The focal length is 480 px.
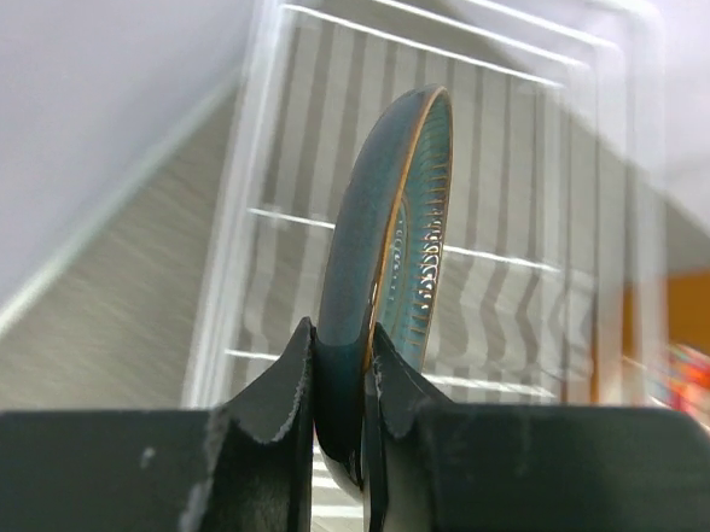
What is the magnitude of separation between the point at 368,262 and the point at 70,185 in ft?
1.038

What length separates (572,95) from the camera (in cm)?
48.3

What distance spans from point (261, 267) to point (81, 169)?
14.6 cm

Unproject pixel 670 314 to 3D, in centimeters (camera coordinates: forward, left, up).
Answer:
(37.3, -25.1, -3.8)

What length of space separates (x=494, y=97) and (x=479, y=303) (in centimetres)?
21.4

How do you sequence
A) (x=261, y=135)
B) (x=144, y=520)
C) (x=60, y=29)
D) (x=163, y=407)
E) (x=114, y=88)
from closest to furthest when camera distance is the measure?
(x=144, y=520) < (x=60, y=29) < (x=114, y=88) < (x=163, y=407) < (x=261, y=135)

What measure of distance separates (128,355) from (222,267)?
0.307ft

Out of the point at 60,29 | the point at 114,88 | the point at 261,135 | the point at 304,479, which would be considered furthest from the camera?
the point at 261,135

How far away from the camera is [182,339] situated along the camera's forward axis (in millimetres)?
355

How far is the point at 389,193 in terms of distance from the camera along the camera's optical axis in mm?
105

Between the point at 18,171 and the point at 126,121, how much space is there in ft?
0.297

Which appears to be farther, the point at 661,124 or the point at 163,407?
the point at 661,124

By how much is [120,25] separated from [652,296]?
44.7 cm

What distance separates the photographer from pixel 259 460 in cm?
4.6

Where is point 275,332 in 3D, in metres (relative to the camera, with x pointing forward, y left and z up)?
(0.376, 0.063, -0.053)

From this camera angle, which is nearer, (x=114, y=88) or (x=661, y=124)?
(x=114, y=88)

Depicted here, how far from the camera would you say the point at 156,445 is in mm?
32

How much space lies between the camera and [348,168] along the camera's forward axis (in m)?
0.421

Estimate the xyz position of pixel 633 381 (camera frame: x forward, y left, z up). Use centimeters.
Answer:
(39.1, -23.2, -9.7)

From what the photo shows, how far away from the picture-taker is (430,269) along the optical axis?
22.4 cm

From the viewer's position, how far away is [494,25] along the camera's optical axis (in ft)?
1.526

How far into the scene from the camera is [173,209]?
0.371m

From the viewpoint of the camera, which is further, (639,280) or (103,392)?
(639,280)
